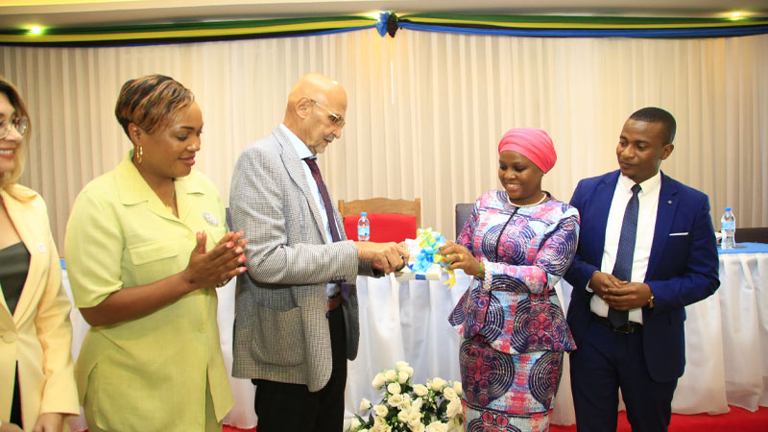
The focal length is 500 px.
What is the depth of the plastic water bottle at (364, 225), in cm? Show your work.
Edges: (363, 211), (363, 241)
True size ≈ 23.0 cm
Apparent size = 241 − 211 = 30 px
Distance from the camera = focal length × true size / apparent size = 500 × 23.0 / 30 = 383.3 cm
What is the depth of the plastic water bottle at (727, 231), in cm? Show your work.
Edges: (728, 207), (728, 249)
True size ≈ 27.4 cm
Apparent size = 249 − 207 = 42 px
Distance from the camera = focal length × true size / apparent size = 500 × 27.4 / 42 = 326.2 cm
